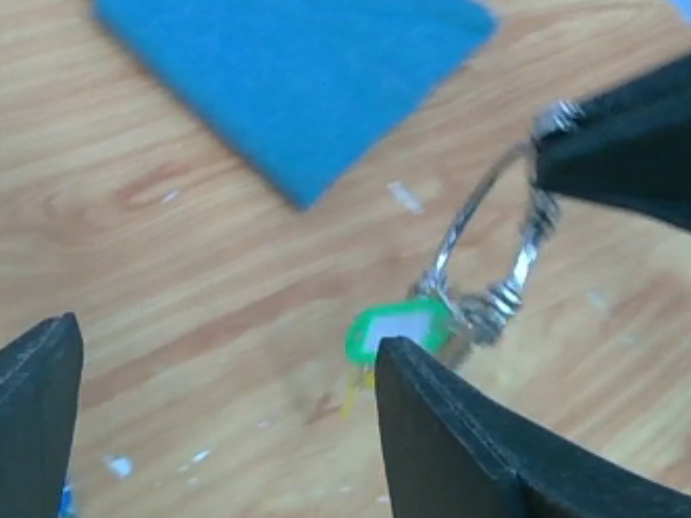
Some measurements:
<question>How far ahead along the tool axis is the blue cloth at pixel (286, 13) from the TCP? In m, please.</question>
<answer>Approximately 0.40 metres</answer>
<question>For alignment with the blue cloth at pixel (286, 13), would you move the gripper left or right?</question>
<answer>Right</answer>
